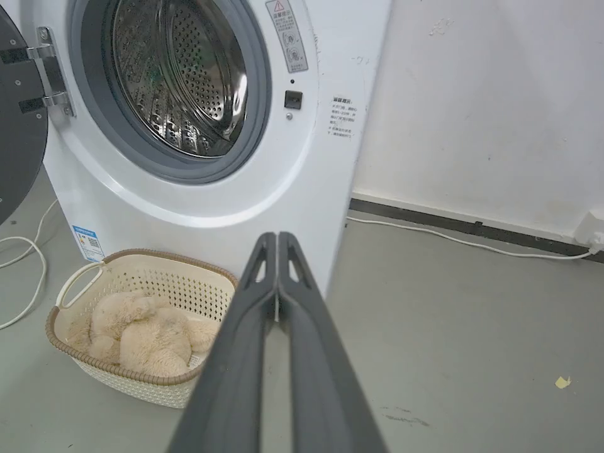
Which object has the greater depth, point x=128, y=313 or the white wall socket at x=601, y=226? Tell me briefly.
The white wall socket at x=601, y=226 is the farther one.
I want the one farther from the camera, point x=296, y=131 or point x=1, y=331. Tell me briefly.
Point x=1, y=331 is further.
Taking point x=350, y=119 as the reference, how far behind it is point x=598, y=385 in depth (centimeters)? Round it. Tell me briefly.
It's 27 centimeters farther away.
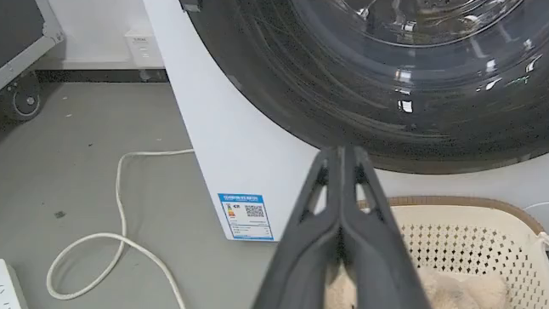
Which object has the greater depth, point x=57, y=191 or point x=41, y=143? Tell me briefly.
Point x=41, y=143 is the farther one.
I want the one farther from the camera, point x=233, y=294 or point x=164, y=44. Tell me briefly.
Point x=233, y=294 is further.
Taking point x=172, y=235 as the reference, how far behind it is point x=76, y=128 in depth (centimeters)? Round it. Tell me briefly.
It's 35 centimeters farther away.
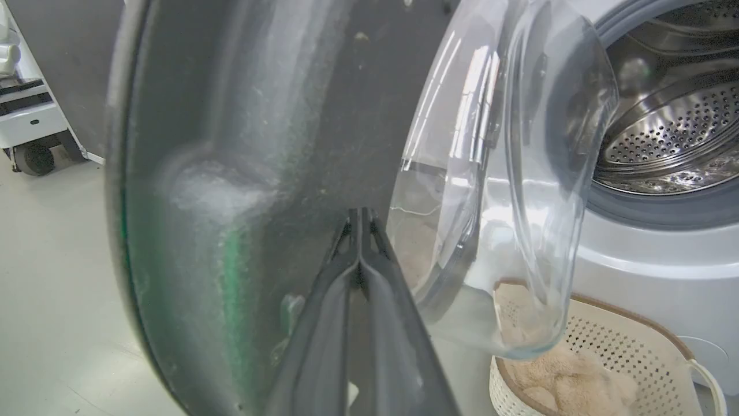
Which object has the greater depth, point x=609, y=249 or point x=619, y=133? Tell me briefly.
Point x=619, y=133 is the farther one.
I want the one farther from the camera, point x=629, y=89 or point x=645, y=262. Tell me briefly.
Point x=629, y=89 is further.
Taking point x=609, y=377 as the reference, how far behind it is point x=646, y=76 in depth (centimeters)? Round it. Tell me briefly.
It's 17 centimeters farther away.
